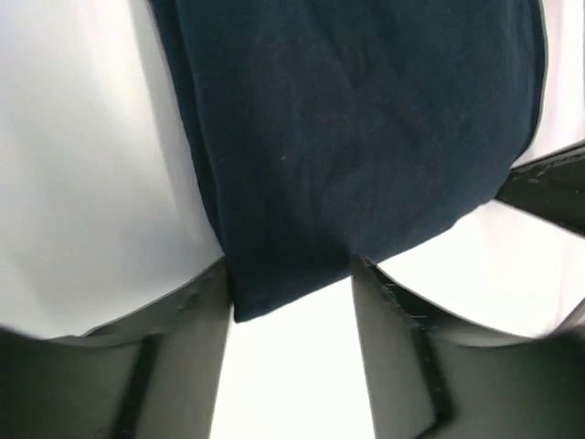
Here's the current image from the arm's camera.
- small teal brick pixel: No small teal brick in view.
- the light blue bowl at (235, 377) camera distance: Not found.
